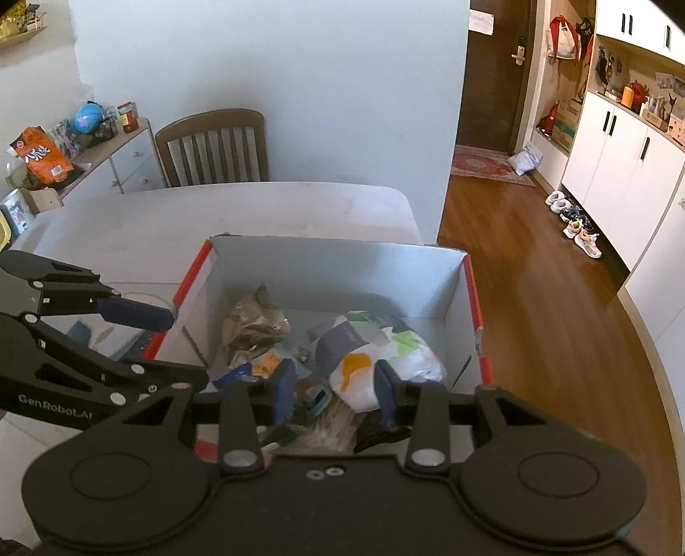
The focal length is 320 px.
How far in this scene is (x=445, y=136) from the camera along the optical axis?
1081 millimetres

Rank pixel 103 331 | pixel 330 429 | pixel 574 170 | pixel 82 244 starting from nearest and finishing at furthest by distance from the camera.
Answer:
pixel 330 429
pixel 103 331
pixel 82 244
pixel 574 170

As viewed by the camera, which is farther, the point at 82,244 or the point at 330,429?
the point at 82,244

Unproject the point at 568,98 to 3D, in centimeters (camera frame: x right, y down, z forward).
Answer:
(178.3, -147.1, 156.1)

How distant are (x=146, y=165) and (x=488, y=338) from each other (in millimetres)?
1578

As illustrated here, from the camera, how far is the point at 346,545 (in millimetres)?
37

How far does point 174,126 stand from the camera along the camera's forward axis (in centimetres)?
97.4

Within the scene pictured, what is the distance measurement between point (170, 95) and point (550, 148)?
8.169ft

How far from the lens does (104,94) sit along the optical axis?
909 millimetres

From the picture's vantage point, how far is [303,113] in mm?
1050

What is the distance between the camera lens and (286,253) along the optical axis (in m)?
0.32

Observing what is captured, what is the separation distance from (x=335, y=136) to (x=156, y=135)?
2.265 ft

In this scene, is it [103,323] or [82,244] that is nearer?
[103,323]

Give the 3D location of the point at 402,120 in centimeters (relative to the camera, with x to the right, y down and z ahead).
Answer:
(26.3, -64.5, 104.9)

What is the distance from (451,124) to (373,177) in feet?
1.28

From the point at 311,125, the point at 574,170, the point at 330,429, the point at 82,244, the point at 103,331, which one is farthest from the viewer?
the point at 574,170

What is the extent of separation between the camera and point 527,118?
79.23 inches

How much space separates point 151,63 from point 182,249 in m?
1.02

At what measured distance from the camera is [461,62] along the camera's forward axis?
2.795ft

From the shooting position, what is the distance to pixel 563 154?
1.67 m

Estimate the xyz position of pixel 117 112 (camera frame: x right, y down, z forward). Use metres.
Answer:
(-0.911, -0.771, 0.968)

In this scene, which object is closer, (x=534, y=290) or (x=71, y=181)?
(x=71, y=181)

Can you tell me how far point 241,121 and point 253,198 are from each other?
25.93 inches
